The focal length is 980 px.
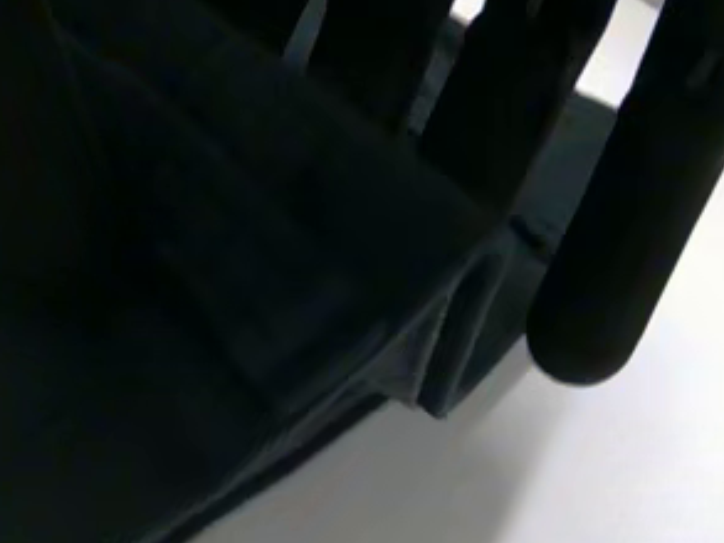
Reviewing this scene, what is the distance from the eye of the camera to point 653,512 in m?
0.20

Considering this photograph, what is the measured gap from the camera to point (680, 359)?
0.25m

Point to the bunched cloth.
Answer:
[70, 450]

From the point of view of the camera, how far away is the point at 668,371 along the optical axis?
9.61 inches

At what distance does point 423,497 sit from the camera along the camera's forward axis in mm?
167

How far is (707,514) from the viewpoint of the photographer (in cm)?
20.3

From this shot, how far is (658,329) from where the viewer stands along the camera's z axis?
0.26m

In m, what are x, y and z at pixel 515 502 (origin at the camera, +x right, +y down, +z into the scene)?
(0.028, 0.042, 0.178)

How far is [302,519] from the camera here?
0.15m

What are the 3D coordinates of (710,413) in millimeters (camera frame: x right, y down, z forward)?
(83, 34, 237)

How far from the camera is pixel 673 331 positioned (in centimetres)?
26.4
